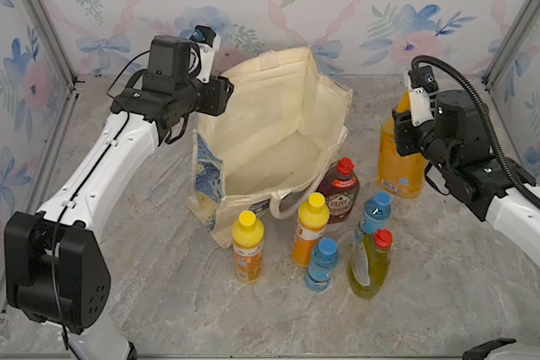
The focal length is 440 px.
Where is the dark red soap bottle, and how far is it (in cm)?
(340, 192), 87.2 cm
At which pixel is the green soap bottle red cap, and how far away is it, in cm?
(369, 265), 78.2 cm
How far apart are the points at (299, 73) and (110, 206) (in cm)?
52.8
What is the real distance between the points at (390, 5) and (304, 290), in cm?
70.6
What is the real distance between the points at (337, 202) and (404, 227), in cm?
18.6
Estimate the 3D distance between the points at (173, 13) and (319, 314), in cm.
76.9
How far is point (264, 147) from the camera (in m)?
1.06
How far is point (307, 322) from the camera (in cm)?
83.6
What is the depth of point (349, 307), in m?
0.85
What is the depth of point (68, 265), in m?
0.45
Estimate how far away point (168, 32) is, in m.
1.16
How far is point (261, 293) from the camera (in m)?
0.87
